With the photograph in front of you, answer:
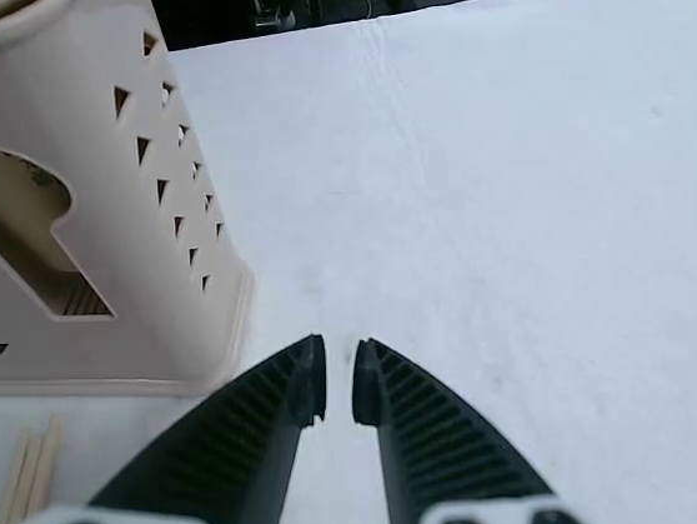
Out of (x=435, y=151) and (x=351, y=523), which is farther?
(x=435, y=151)

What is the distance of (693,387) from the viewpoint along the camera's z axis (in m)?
0.221

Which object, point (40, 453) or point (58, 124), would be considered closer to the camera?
point (58, 124)

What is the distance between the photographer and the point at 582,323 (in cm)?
24.2

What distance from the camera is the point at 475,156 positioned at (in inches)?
12.36

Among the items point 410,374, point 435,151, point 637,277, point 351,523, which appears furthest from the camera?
point 435,151

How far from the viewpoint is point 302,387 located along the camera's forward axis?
0.123 meters

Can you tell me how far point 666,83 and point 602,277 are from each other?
0.162m

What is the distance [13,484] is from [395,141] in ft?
0.805

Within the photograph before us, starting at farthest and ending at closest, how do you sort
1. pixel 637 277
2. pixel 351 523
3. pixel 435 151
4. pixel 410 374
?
1. pixel 435 151
2. pixel 637 277
3. pixel 351 523
4. pixel 410 374

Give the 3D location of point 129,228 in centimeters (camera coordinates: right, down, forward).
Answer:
(-6.1, -0.9, 16.0)

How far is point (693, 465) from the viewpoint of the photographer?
7.97 inches

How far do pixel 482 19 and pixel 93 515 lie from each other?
40.4 centimetres

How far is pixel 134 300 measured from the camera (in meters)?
0.183

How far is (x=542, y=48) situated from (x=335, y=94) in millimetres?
141

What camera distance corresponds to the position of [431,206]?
11.53 inches

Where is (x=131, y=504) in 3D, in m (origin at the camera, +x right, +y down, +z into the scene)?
(-0.031, 0.035, 0.081)

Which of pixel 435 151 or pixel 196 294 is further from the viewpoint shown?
pixel 435 151

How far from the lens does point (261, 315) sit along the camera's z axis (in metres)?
0.258

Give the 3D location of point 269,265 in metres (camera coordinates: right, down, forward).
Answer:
(-0.039, 0.002, 0.276)

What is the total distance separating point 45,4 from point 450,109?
26.2 cm

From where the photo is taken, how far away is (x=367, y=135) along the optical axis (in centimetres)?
33.3

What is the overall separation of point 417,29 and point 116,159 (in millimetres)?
309
